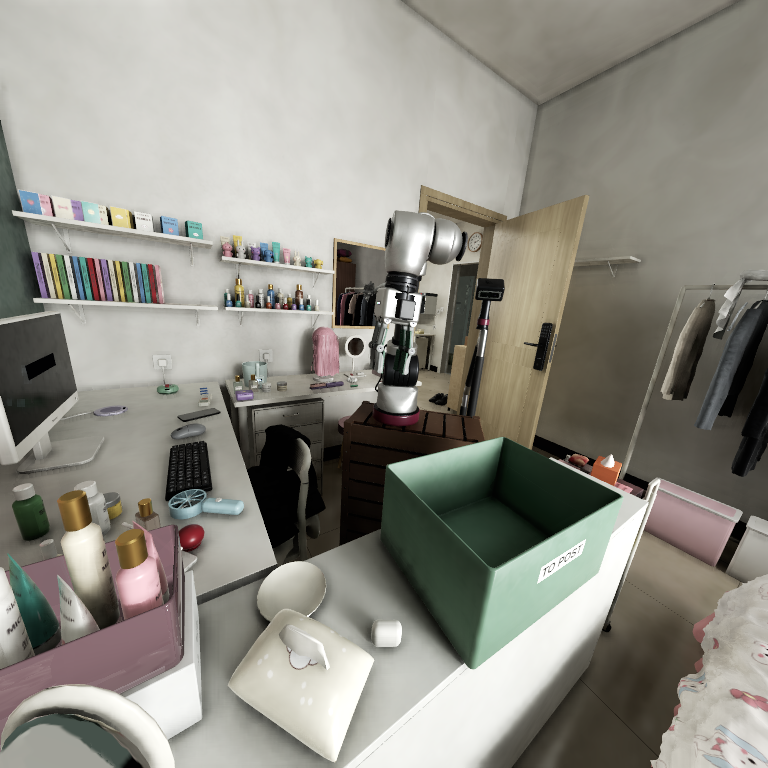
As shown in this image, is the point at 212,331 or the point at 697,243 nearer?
the point at 212,331

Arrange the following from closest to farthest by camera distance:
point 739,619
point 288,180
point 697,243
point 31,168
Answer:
point 739,619 < point 31,168 < point 288,180 < point 697,243

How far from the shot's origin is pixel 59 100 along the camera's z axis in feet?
3.994

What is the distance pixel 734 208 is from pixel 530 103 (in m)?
1.844

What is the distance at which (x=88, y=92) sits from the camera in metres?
1.253

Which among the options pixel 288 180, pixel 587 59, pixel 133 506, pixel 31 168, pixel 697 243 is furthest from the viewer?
pixel 587 59

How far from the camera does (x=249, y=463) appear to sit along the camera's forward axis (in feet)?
5.270

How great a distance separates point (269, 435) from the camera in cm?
121.2

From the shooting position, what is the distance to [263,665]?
0.388 m

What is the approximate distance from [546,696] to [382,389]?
1.037 m

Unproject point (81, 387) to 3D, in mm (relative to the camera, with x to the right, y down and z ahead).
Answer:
(-1542, 18, 1485)

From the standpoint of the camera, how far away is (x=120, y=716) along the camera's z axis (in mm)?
227

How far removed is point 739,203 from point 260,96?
283.0 cm

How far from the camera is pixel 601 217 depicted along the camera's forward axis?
231.3 cm

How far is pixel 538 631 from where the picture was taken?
2.097 ft

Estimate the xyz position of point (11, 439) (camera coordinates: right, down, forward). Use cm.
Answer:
(-87.9, 13.1, 68.7)

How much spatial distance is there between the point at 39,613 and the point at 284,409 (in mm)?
1297

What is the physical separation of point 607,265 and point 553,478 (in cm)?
239.1

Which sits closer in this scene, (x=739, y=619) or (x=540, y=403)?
(x=739, y=619)

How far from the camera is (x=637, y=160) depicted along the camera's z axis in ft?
6.902

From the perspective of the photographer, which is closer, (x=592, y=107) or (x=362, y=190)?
(x=362, y=190)

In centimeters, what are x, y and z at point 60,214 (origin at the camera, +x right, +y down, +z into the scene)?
(-134.9, -70.7, 121.4)

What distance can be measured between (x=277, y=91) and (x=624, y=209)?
2.482 metres
